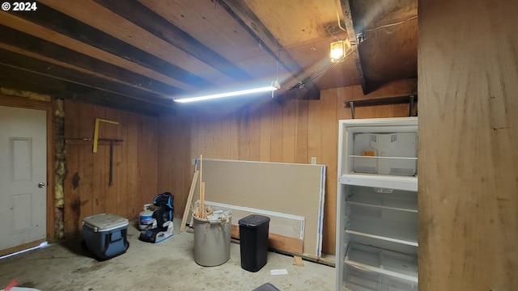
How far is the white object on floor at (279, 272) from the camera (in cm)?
260.7
